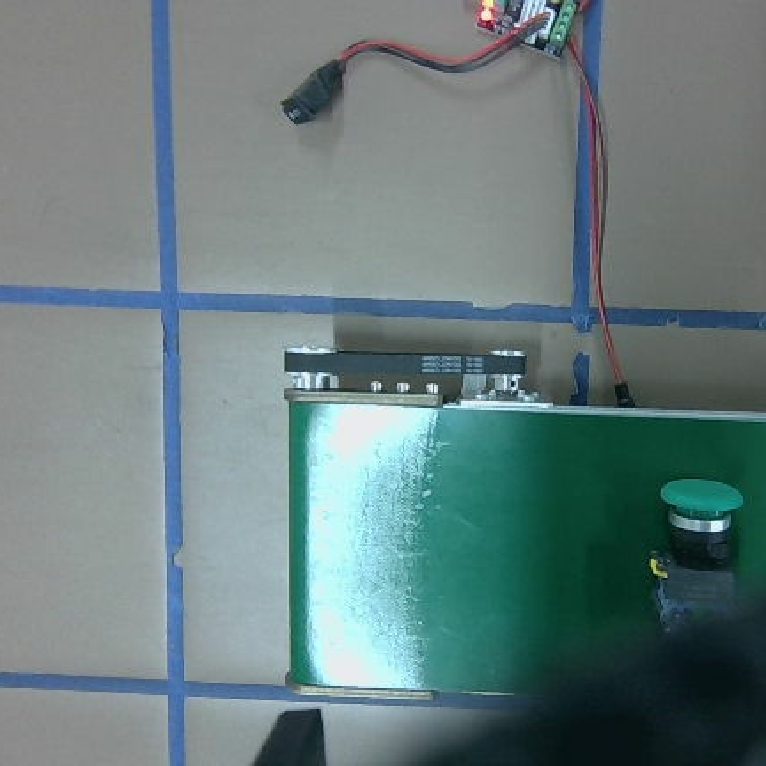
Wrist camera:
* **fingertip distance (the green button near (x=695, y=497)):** 25.5 cm
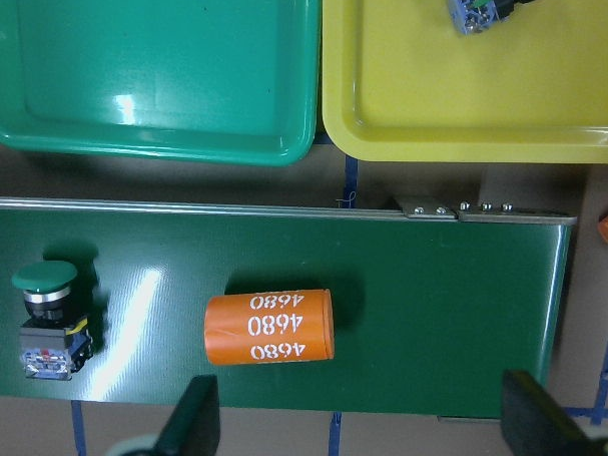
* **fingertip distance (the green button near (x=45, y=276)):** 25.2 cm
